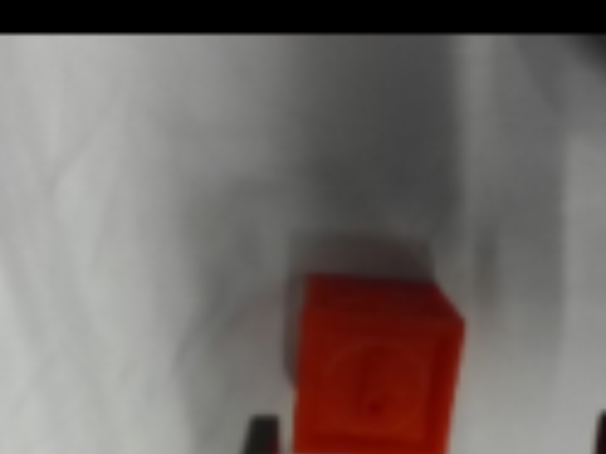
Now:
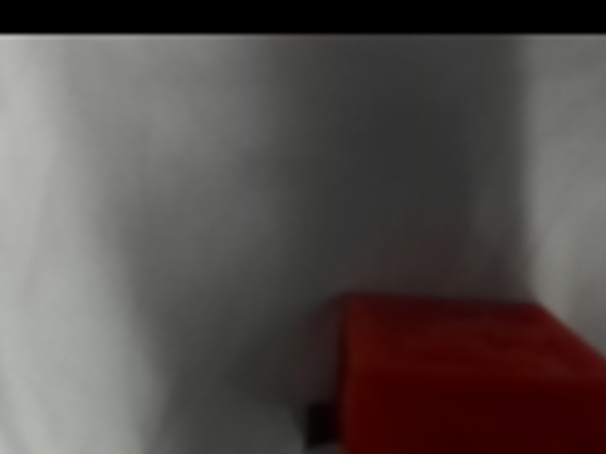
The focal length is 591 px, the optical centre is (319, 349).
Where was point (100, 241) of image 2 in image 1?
[141, 233]
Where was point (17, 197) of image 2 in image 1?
[90, 203]
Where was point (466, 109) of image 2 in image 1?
[376, 158]
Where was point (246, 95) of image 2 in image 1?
[238, 145]
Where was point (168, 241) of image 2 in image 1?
[185, 235]
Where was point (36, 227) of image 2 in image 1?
[101, 222]
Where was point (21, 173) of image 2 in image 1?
[94, 188]
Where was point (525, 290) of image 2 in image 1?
[415, 274]
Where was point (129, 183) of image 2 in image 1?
[162, 197]
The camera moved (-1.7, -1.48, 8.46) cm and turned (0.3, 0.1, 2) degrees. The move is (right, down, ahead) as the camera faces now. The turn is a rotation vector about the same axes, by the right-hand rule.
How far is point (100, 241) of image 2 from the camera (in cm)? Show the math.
Match in image 1: (141, 233)
Lens distortion: small
With the camera's turn undone = (141, 233) rotated by (-0.3, -0.1, -2) degrees = (136, 242)
Parallax in x = 136 - 100 = 36 px
Pixels from centre = 136 - 319 = -183 px
Depth = (focal length · move right - pixels from centre · move ahead) / parallax = (591 · (-1.7) - (-183) · 8.46) / 36 = (-1004.7 - (-1548.18)) / 36 = 543.48 / 36 = 15.1 cm
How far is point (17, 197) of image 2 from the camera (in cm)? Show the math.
Match in image 1: (90, 203)
Lens distortion: small
With the camera's turn undone = (90, 203) rotated by (-0.3, -0.1, -2) degrees = (84, 214)
Parallax in x = 84 - 17 = 67 px
Pixels from centre = 84 - 319 = -235 px
Depth = (focal length · move right - pixels from centre · move ahead) / parallax = (591 · (-1.7) - (-235) · 8.46) / 67 = (-1004.7 - (-1988.1)) / 67 = 983.4 / 67 = 14.7 cm
